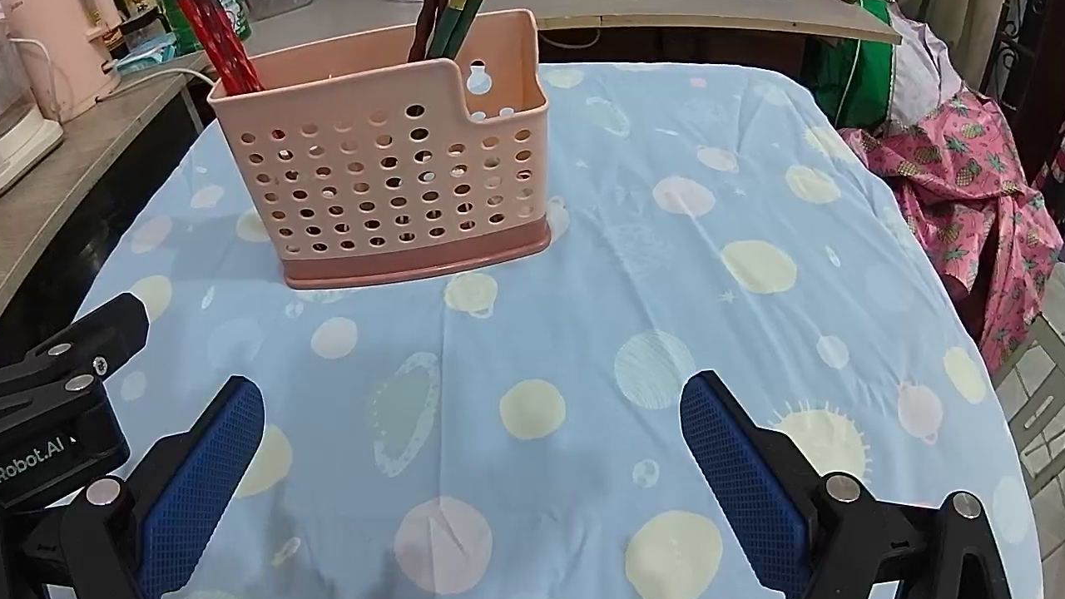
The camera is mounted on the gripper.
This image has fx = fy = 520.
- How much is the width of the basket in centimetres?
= 17.9
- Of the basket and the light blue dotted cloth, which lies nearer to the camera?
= light blue dotted cloth
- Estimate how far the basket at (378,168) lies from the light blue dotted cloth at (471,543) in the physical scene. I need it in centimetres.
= 20.1
